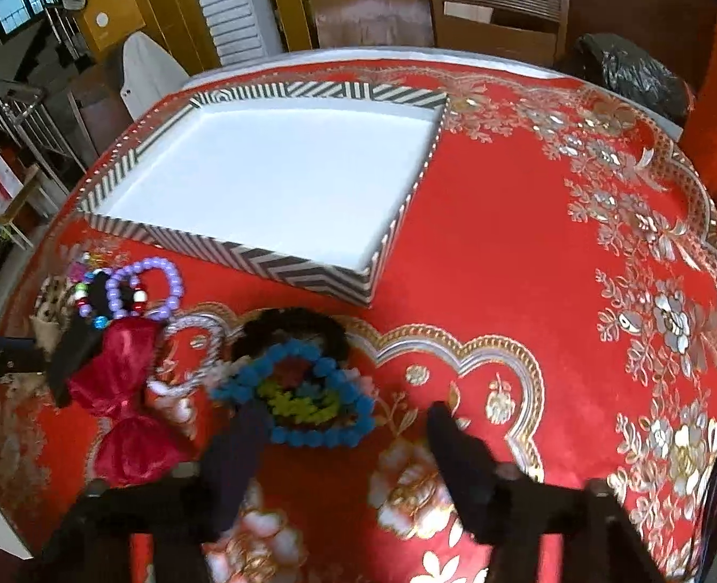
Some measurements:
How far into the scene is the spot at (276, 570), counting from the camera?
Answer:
About 11.5 cm.
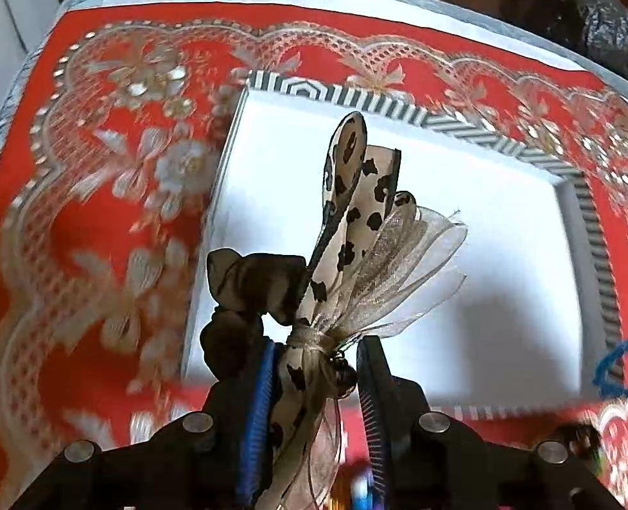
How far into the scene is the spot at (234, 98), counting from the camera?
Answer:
About 30.7 cm.
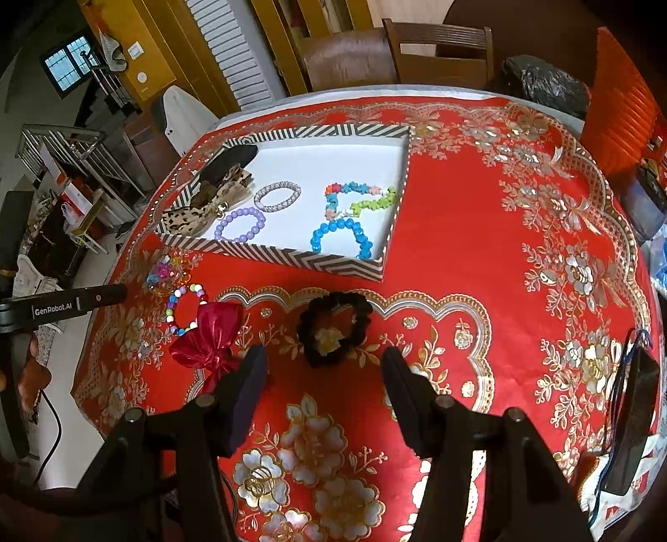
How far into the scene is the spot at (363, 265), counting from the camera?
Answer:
About 21.0 cm.
